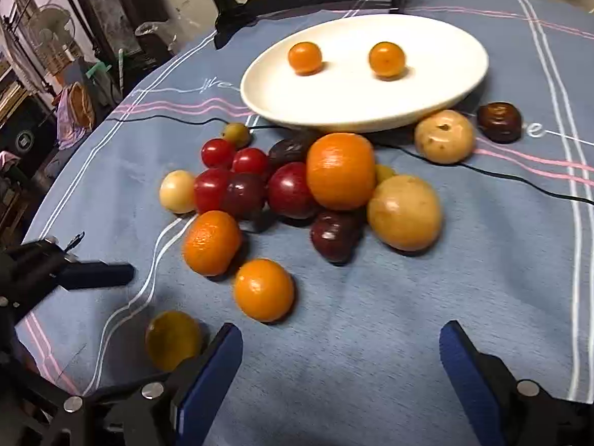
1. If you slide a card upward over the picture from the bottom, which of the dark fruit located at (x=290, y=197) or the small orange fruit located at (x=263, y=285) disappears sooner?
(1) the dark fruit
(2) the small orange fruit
2
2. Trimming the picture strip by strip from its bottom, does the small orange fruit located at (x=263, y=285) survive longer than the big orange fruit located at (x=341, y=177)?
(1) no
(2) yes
1
